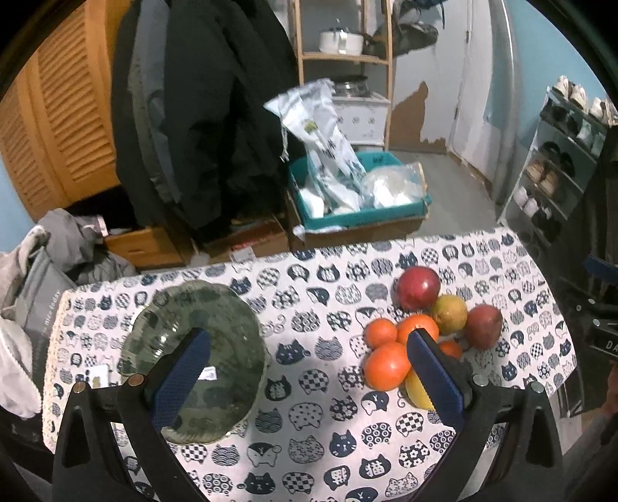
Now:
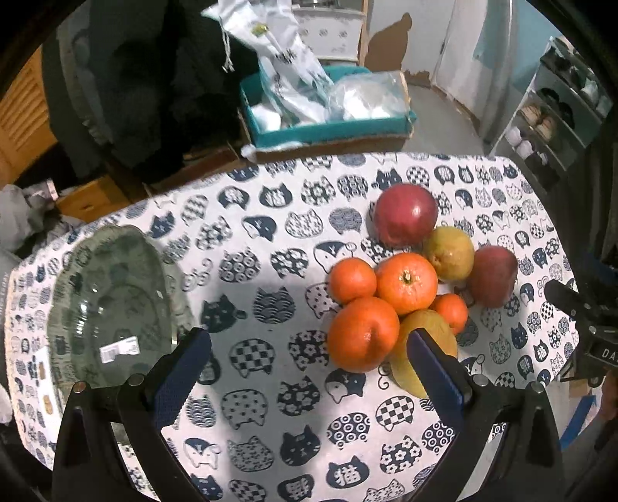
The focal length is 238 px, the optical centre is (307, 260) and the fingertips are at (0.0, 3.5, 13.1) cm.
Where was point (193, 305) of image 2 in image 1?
[270, 346]
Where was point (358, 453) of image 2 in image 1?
[383, 452]
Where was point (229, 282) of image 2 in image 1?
[299, 332]
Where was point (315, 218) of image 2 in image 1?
[355, 290]
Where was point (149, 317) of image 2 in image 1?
[227, 353]
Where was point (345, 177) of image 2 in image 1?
[377, 260]
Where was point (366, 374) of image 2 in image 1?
[389, 396]
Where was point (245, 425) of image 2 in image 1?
[305, 428]
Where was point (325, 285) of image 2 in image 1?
[362, 337]
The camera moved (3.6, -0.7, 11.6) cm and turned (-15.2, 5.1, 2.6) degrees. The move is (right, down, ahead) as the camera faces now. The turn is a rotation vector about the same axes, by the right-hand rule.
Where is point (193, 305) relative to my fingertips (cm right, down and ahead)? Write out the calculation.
In image 1: (270, 346)
Lens distortion: too large to triangulate
Estimated depth ~ 21.3 cm
Right of the camera ~ -11.2 cm
Down from the camera ~ 4.4 cm
Offset = (right, down, depth) - fingertips = (-11.2, 4.4, 21.3) - (0.0, 3.5, 13.1) = (-11.2, 0.9, 8.2) cm
Between the fingers? no
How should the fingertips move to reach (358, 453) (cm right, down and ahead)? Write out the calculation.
In image 1: (383, 452)
Lens distortion: too large to triangulate
Estimated depth ~ 16.3 cm
Right of the camera ~ 4.8 cm
Down from the camera ~ 17.9 cm
Offset = (right, down, depth) - fingertips = (4.8, 17.9, 16.3) - (0.0, 3.5, 13.1) = (4.8, 14.4, 3.2) cm
Between the fingers? no
